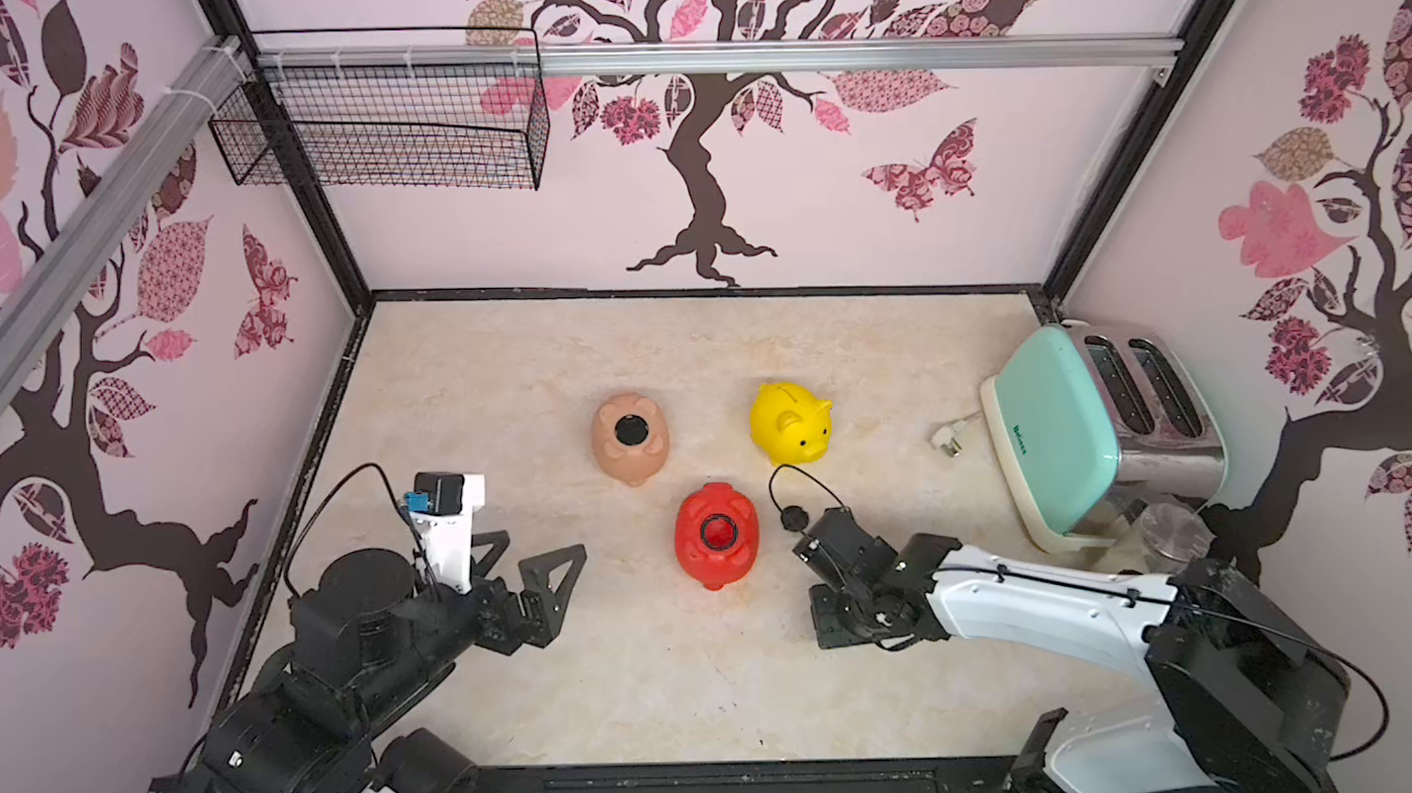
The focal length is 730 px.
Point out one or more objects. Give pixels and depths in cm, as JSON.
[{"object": "black plug", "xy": [631, 429], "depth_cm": 95.1}, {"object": "black wire basket", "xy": [464, 130], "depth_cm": 82.7}, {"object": "mint green toaster", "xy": [1094, 427], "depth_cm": 85.1}]
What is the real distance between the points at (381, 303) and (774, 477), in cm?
79.7
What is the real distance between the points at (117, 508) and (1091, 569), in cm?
109.2
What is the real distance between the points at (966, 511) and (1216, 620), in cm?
48.8
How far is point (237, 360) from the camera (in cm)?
93.6
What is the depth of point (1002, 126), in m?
1.071
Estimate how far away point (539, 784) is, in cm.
76.5
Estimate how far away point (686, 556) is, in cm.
84.4
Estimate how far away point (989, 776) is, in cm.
77.0
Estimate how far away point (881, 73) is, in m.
1.002
